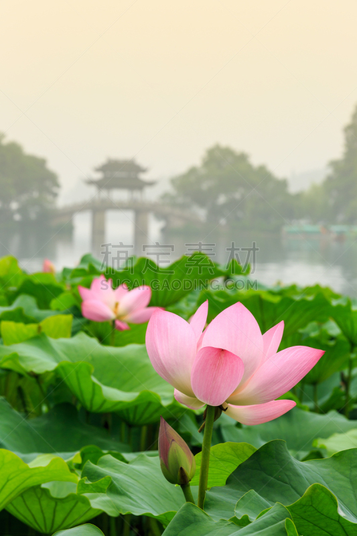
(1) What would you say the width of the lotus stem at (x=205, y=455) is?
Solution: 0.8 centimeters
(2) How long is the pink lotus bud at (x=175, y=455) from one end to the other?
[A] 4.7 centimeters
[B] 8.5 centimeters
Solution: B
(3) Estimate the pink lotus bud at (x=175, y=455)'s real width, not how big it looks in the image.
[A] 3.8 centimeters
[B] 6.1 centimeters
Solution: A
